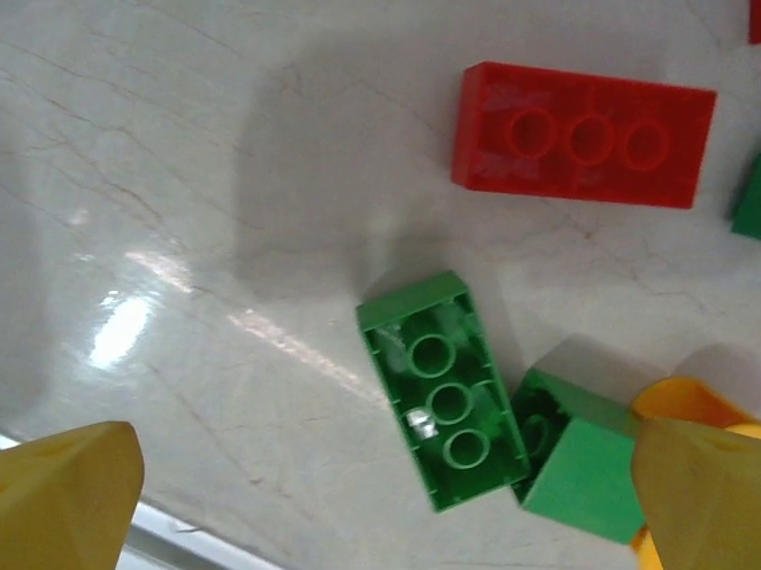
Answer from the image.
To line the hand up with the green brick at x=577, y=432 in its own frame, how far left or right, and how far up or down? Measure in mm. right by 54; down by 36
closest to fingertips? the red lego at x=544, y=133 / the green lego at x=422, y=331 green lego
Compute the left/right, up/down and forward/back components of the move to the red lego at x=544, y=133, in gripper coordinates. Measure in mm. right by 41; up by 40; forward by 66
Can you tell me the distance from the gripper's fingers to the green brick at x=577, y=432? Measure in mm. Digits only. 76
